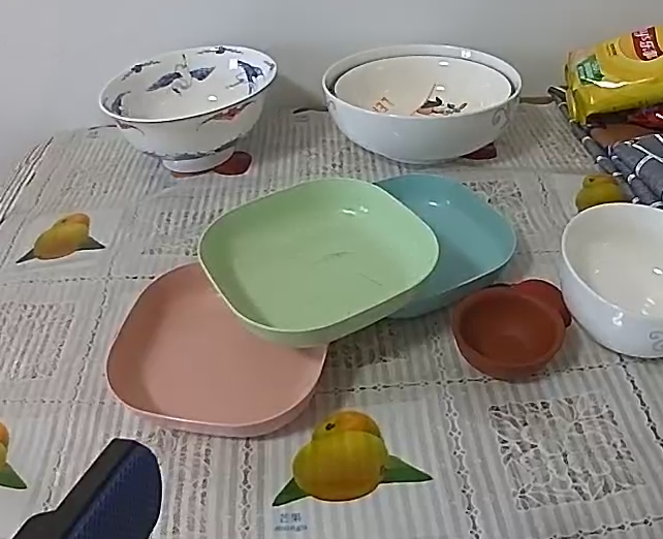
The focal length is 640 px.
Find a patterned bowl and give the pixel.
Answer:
(188, 105)

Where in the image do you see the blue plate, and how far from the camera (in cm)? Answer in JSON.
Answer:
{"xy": [465, 234], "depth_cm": 49.3}

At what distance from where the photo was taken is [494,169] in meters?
0.579

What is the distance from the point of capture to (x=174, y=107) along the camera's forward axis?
67.0 cm

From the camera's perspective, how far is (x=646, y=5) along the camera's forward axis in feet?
2.182

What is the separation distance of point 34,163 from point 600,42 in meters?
0.688

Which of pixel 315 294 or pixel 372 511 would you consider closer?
pixel 372 511

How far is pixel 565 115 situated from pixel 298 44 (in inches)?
12.37

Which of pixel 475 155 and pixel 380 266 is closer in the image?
pixel 380 266

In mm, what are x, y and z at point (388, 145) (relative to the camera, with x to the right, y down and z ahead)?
(51, -112, 567)

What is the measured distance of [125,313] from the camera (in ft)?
1.522

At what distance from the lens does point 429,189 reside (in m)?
0.525

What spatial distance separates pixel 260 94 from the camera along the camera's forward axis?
572 millimetres

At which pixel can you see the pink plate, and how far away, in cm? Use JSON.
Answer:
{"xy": [212, 363], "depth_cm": 41.3}

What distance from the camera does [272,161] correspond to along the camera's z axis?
626 millimetres

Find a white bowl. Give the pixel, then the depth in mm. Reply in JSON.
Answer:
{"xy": [648, 278], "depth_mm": 425}

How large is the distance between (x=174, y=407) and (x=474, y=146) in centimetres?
35.5

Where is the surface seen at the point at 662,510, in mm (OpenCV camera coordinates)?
(180, 136, 300)

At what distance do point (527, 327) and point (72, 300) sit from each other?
345 millimetres

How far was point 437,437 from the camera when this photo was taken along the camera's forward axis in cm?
36.3

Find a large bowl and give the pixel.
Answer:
[420, 105]

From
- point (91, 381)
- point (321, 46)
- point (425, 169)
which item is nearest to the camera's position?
point (91, 381)

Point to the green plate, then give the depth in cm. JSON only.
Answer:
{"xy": [320, 260], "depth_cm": 44.5}
